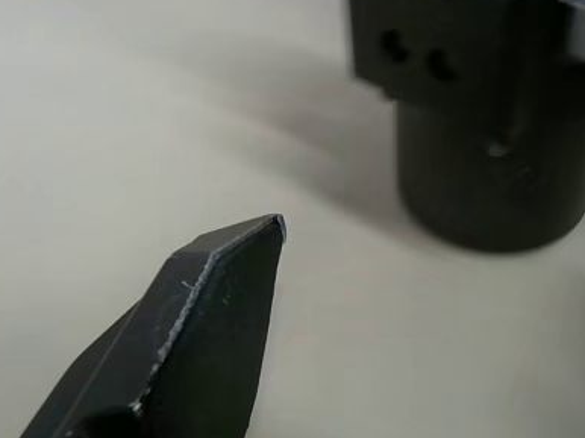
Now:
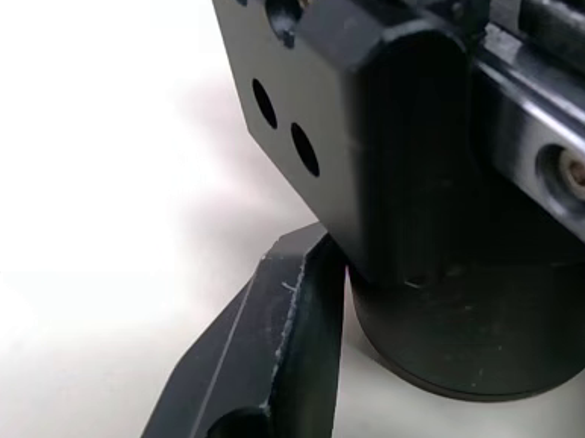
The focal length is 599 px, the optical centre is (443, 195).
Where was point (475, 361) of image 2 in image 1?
[506, 220]
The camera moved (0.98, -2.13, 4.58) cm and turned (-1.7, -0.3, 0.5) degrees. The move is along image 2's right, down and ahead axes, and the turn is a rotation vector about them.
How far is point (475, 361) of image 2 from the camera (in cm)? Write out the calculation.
In image 1: (506, 220)
Lens distortion: small
With the camera's turn undone = (506, 220) rotated by (1.7, 0.3, -0.5) degrees = (509, 202)
Shift in y = 202 − 361 = -159 px
Pixels from centre = 202 − 195 = 7 px
Depth = (focal length × move down − pixels from centre × move ahead) ÷ shift = (599 × (-2.13) − 7 × 4.58) ÷ (-159) = (-1275.87 − 32.06) ÷ (-159) = -1307.93 ÷ (-159) = 8.2 cm
